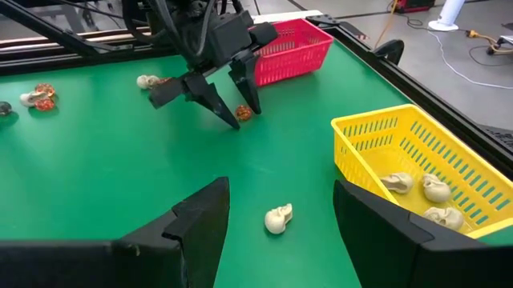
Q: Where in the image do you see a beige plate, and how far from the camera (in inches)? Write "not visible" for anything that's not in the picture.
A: not visible
